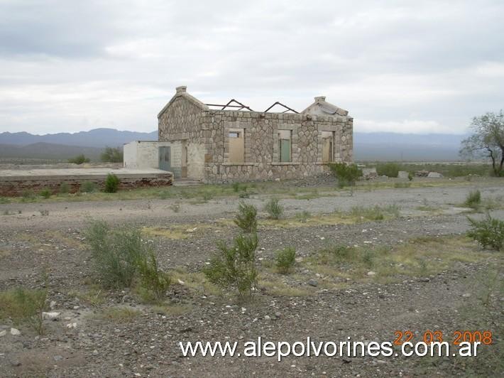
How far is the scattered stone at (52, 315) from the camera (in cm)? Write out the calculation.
Edges: (42, 315), (60, 315)
Physical size ≈ 18.5 cm
Size in the image = 60 − 42 = 18 px
Focal length ≈ 540 px
Depth = focal length × physical size / size in the image = 540 × 18.5 / 18 = 555.0 cm
